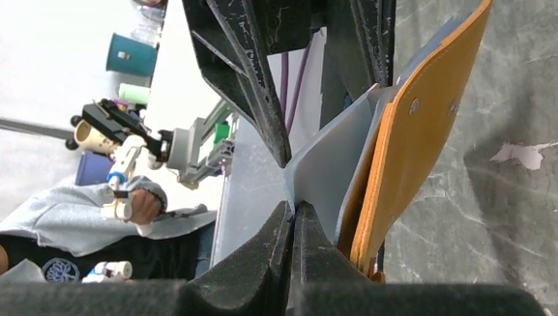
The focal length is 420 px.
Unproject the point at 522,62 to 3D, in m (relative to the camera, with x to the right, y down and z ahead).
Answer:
(0.139, -0.055, 0.228)

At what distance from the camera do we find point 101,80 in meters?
2.763

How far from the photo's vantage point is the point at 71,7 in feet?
9.081

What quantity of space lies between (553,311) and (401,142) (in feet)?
0.408

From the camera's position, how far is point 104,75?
277.5 cm

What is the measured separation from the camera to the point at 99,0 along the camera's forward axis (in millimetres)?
2827

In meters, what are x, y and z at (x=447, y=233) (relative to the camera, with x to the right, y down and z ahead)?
(0.107, 0.048, 0.258)

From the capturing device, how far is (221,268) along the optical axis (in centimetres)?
8.9

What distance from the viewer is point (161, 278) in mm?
1143

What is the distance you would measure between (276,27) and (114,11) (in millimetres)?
2993

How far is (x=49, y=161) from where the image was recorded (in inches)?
104.94

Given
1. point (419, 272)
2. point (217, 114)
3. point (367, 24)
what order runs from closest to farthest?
point (367, 24)
point (419, 272)
point (217, 114)

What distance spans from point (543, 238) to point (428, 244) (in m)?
0.084

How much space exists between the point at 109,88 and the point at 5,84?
576 millimetres

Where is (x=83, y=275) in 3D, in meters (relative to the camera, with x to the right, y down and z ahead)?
(-0.495, 0.301, 1.105)

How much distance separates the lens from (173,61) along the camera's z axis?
2736 millimetres

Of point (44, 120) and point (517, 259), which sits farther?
point (44, 120)

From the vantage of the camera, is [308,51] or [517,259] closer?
[517,259]

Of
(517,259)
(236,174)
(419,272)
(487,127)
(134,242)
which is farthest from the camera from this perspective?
(134,242)

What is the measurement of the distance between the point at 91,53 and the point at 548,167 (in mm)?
2969

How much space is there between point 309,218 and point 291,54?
0.519 meters

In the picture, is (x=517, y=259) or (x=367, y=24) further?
(x=517, y=259)

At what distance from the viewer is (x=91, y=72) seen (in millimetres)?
2756
